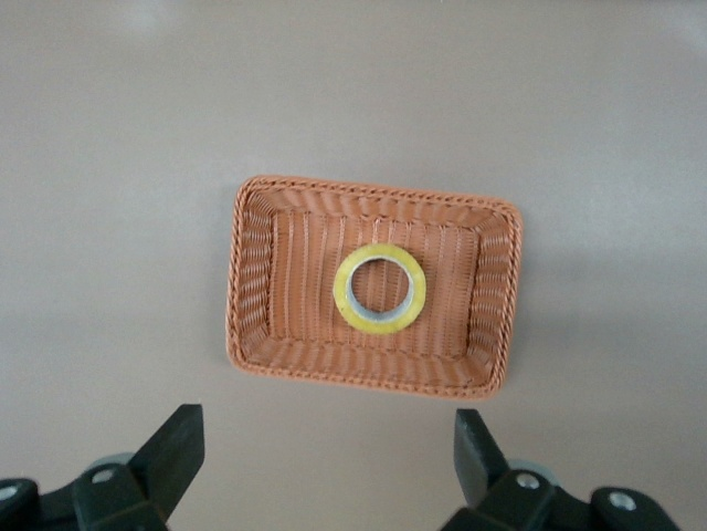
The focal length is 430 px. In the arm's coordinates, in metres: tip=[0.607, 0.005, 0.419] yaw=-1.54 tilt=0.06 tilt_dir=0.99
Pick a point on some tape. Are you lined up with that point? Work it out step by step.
Tape: at (365, 320)
Going straight down, the gripper lands at: (365, 299)
Gap right in the image ≈ 0.000 m
Gap up in the image ≈ -0.020 m
Image right, in the arm's axes = (cos(yaw), sin(yaw)) = (cos(-1.54), sin(-1.54)) = (0.031, -1.000)
Image up, in the arm's axes = (-sin(yaw), cos(yaw)) = (1.000, 0.031)
Move = gap right × image right + gap up × image up = 0.000 × (0.031, -1.000) + (-0.020) × (1.000, 0.031) = (-0.020, -0.001) m
Goal = tip + move = (0.607, 0.005) + (-0.020, -0.001) = (0.587, 0.004) m
Length of the move = √((-0.020)² + (-0.001)²) = 0.02002 m
Lined up (within 0.02 m)? 0.02002 ≥ 0.02, so no
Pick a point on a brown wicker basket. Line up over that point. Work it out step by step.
Brown wicker basket: at (298, 226)
Going straight down, the gripper lands at: (365, 299)
Gap right in the image ≈ -0.087 m
Gap up in the image ≈ 0.101 m
Image right, in the arm's axes = (cos(yaw), sin(yaw)) = (cos(-1.54), sin(-1.54)) = (0.031, -1.000)
Image up, in the arm's axes = (-sin(yaw), cos(yaw)) = (1.000, 0.031)
Move = gap right × image right + gap up × image up = -0.087 × (0.031, -1.000) + 0.101 × (1.000, 0.031) = (0.098, 0.090) m
Goal = tip + move = (0.607, 0.005) + (0.098, 0.090) = (0.705, 0.095) m
Length of the move = √(0.098² + 0.090²) = 0.133 m
Lined up to begin with (within 0.02 m)? 0.133 ≥ 0.02, so no
